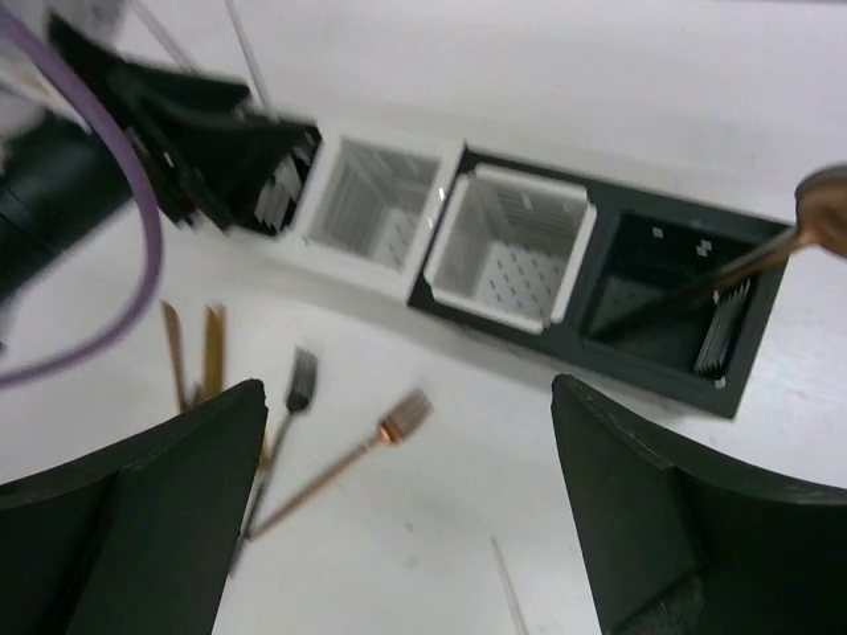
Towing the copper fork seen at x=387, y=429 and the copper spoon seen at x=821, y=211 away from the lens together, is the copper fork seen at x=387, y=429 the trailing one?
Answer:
no
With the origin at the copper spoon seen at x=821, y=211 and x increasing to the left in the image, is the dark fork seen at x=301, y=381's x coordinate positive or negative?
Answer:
positive
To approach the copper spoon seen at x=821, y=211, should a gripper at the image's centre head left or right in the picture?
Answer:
right
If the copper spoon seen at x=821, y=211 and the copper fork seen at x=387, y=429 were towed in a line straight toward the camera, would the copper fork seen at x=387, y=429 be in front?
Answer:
no
